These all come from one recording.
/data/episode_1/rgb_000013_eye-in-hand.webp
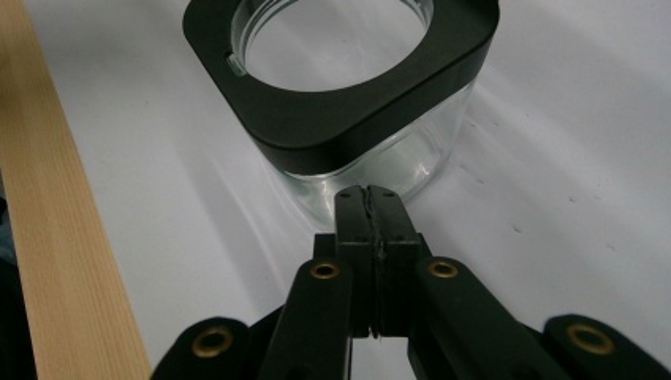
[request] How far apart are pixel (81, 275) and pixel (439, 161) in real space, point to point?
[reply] around 18.3 centimeters
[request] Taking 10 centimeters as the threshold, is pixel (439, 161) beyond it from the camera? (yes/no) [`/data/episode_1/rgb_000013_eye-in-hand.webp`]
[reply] yes
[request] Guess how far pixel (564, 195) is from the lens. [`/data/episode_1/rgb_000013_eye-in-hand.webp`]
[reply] around 14.8 centimeters
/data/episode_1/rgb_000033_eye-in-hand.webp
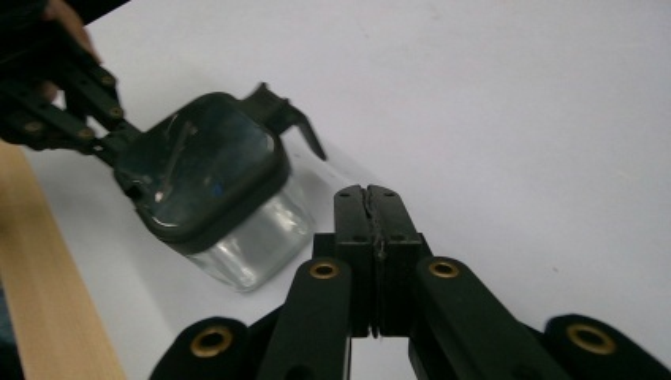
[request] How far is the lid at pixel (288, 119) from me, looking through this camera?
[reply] around 19.9 centimeters
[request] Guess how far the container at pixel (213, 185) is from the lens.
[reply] around 16.3 centimeters
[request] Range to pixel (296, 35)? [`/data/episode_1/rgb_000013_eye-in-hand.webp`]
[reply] around 20.6 centimeters
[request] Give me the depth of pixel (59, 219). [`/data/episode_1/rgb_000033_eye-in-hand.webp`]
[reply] around 27.7 centimeters
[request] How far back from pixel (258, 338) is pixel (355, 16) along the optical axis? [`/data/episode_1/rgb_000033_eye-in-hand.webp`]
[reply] around 29.7 centimeters
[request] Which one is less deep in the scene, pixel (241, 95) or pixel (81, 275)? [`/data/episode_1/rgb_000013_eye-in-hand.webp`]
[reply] pixel (241, 95)
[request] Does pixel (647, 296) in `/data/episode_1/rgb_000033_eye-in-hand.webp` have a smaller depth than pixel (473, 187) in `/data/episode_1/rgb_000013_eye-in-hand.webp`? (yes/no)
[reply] no
